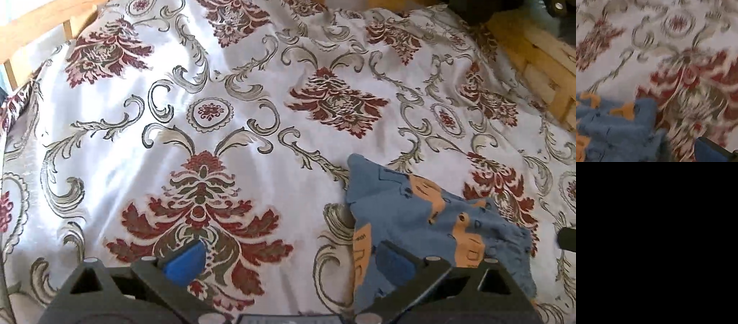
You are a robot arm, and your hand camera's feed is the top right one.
- For this image, determine the depth of the spot at pixel (646, 9).
- approx. 505 mm
- Find the depth of the spot at pixel (607, 28).
- approx. 517 mm
- What's the z-distance of the pants near (610, 142) from the camera?
- approx. 211 mm
- I want to know how far the spot at pixel (578, 126) is from the camera.
- approx. 239 mm
